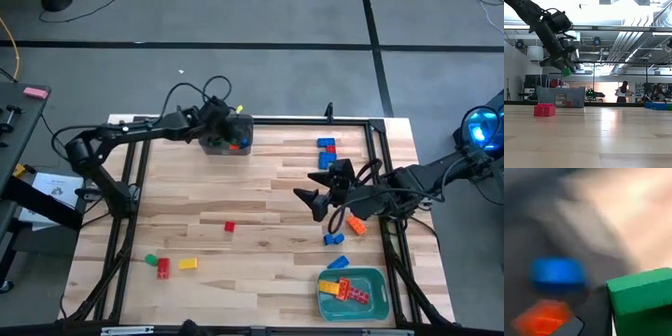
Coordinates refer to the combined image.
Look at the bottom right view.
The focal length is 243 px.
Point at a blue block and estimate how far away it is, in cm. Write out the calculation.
Position in the image: (558, 271)
Edge pixels: (532, 275), (584, 275)
Apparent size = 584 - 532 = 52 px
True size ≈ 4.4 cm
Depth = focal length × true size / apparent size = 243 × 4.4 / 52 = 20.6 cm
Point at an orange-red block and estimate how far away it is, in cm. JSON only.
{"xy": [543, 320], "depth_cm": 19.1}
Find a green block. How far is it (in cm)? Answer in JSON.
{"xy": [650, 290], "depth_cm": 8.5}
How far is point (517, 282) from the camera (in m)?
0.229
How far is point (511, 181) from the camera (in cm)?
20.3
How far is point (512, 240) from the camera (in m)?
0.240
